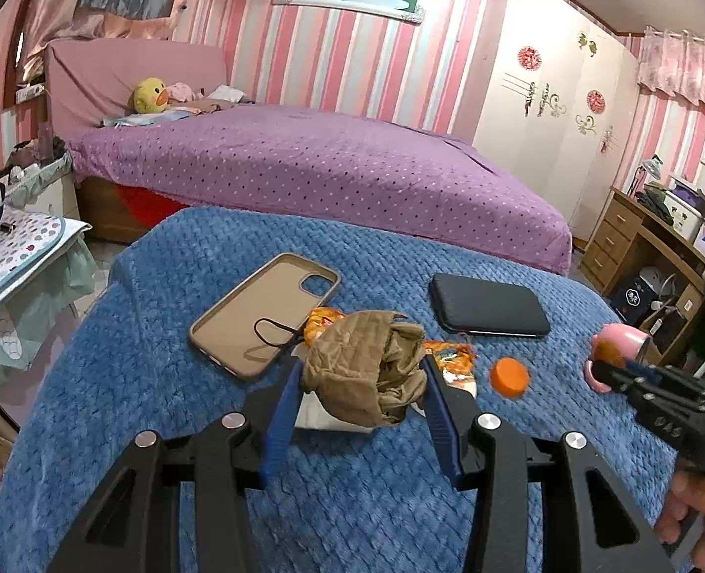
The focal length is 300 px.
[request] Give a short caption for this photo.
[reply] Gripper at work in a bedroom
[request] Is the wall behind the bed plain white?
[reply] No, it's striped.
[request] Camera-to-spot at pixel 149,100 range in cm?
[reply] 113.5 centimeters.
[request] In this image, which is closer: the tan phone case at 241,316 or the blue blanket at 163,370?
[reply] The blue blanket.
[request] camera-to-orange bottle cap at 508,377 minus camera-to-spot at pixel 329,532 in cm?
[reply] 11.4 centimeters.
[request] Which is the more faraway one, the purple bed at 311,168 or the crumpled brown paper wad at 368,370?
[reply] The purple bed.
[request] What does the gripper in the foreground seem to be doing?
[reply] It seems to be picking up or placing a crumpled brown item above a blue cloth surface.
